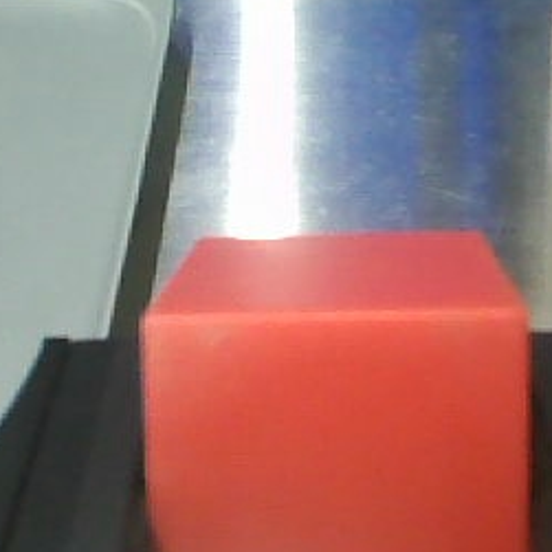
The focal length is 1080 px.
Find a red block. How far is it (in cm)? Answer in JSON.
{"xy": [339, 438], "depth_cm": 9.3}
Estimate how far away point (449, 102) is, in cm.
34.4
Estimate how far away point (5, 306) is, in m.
0.301
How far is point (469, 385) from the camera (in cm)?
9.3
